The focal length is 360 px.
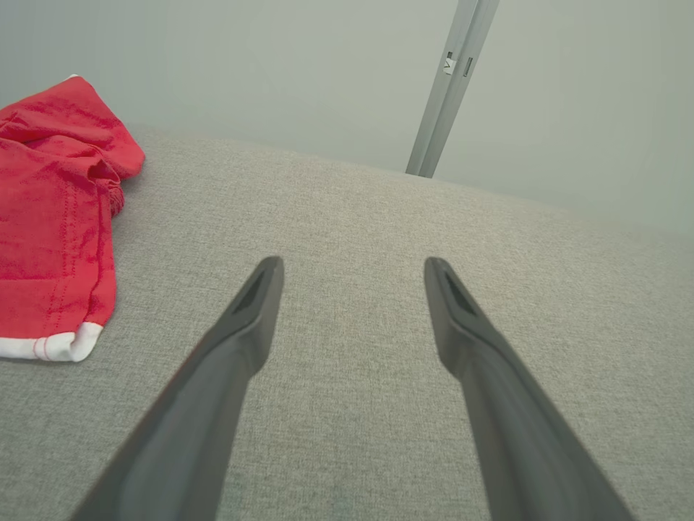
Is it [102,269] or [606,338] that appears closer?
[102,269]

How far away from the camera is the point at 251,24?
0.624 meters

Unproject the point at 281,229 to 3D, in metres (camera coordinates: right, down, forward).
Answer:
(-0.055, -0.026, 0.292)

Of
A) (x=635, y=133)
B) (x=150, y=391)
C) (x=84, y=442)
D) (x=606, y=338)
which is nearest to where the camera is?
(x=84, y=442)

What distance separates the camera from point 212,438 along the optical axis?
0.064m

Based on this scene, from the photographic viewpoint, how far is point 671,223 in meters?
0.881

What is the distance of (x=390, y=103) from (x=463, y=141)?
18.8 cm

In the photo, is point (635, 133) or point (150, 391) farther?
point (635, 133)

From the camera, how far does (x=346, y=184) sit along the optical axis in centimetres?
39.0

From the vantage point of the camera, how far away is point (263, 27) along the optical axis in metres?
0.626

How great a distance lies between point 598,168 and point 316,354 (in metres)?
0.885

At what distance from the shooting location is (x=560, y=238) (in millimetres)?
393

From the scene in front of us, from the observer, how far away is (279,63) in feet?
2.170

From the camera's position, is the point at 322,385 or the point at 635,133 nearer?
the point at 322,385

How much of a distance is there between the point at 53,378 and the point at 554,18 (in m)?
0.870

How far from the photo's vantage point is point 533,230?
1.303 ft

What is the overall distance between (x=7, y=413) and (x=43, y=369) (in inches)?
0.92

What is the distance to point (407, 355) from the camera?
222 mm

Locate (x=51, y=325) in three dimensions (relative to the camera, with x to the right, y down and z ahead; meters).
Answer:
(-0.157, 0.035, 0.181)

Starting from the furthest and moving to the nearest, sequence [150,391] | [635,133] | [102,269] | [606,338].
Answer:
[635,133]
[606,338]
[102,269]
[150,391]

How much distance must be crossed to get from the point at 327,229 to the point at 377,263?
0.188ft

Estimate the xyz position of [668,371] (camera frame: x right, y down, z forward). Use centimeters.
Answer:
(24.1, 8.3, 25.8)

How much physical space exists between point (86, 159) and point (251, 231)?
119 mm
